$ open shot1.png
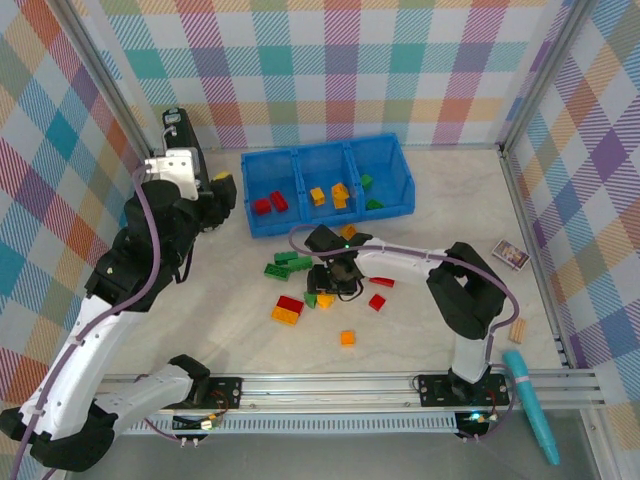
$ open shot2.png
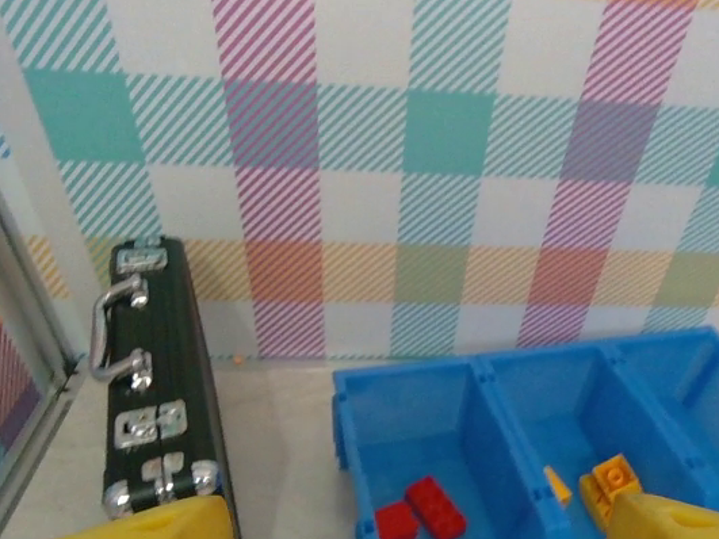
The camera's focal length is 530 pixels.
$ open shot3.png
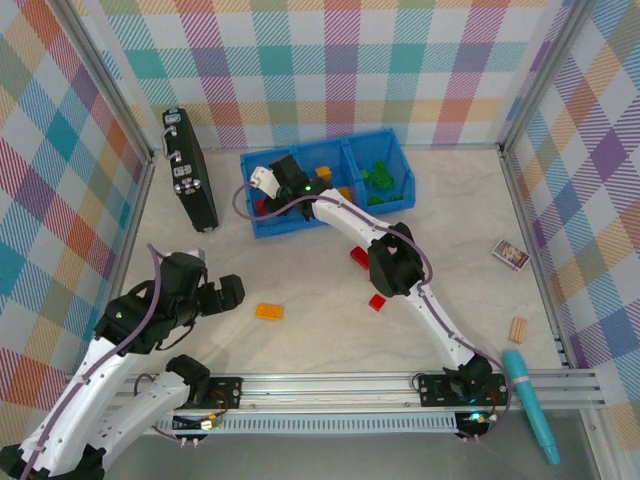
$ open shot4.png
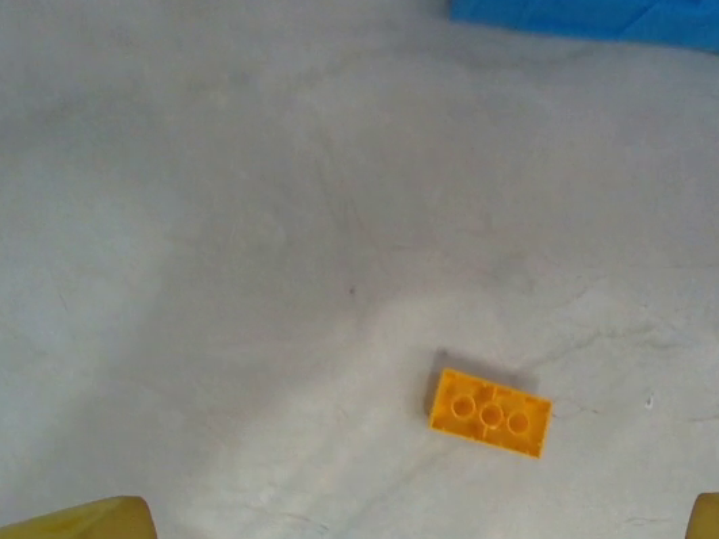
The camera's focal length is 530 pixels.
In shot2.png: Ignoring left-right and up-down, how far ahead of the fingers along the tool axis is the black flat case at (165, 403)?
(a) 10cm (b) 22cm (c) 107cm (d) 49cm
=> b
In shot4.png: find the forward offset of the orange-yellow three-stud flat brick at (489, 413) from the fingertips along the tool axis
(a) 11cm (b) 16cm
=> b
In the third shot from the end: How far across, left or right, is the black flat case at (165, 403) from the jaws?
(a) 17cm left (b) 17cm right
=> a
